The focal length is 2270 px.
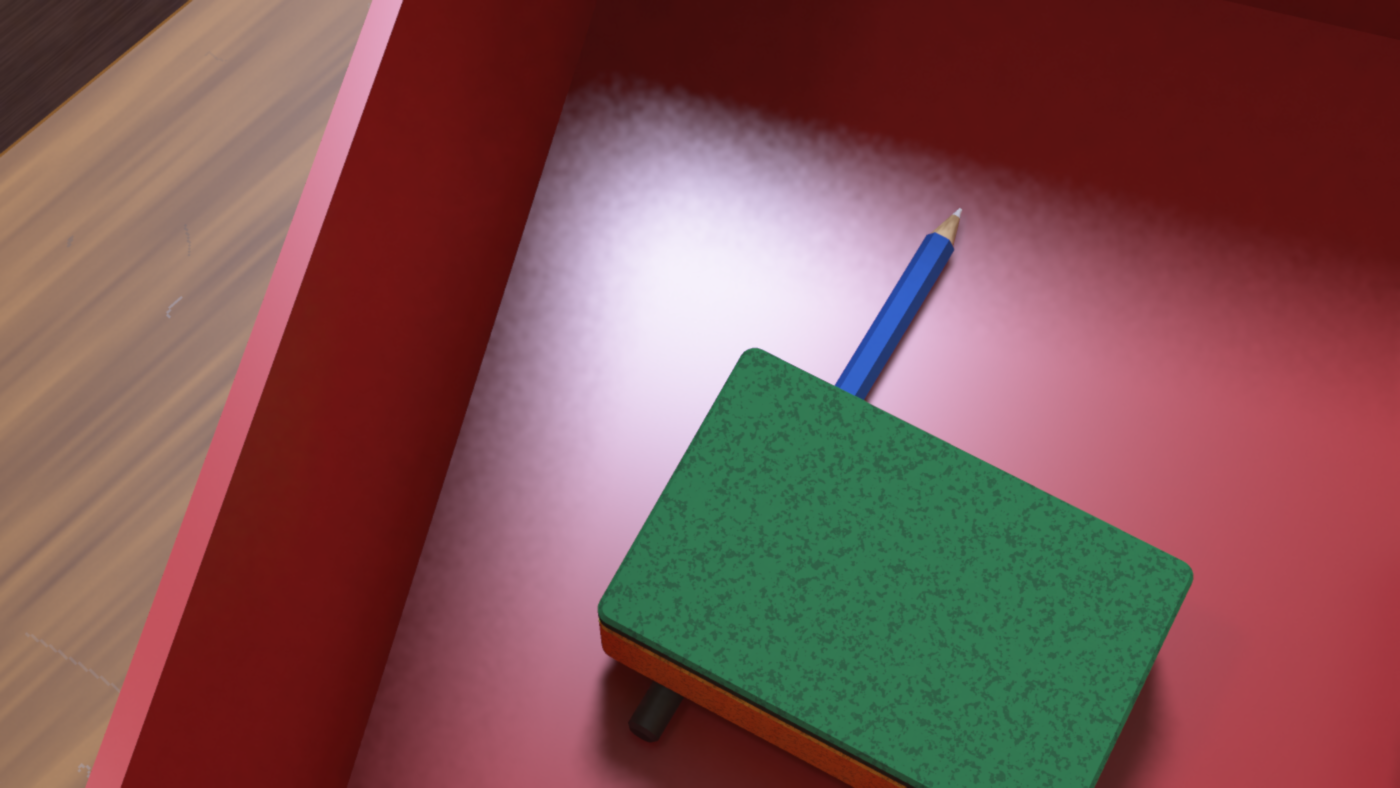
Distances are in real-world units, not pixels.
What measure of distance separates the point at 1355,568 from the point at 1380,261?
0.258 feet

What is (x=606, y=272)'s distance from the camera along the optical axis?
535 mm

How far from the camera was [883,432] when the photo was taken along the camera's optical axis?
47.6 centimetres

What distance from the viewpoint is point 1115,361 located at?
1.738 ft

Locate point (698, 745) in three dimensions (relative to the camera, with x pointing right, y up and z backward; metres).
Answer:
(0.000, -0.076, -0.491)

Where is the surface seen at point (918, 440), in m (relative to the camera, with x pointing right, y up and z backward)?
(0.046, -0.010, -0.476)

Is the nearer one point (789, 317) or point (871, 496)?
point (871, 496)

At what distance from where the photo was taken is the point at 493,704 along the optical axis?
493mm

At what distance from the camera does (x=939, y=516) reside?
0.470m

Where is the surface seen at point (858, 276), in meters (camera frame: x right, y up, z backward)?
(0.037, 0.028, -0.537)

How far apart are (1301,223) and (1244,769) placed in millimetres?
136

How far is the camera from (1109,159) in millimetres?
551

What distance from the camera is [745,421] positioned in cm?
47.7

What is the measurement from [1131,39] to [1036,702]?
189 mm

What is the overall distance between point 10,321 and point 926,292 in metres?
0.213

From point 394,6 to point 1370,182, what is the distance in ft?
0.921

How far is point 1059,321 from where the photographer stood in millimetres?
533

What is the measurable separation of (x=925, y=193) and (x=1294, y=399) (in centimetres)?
9.9

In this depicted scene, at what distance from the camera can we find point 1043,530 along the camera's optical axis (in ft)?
1.538

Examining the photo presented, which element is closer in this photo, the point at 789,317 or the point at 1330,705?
the point at 1330,705

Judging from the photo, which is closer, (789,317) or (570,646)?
(570,646)
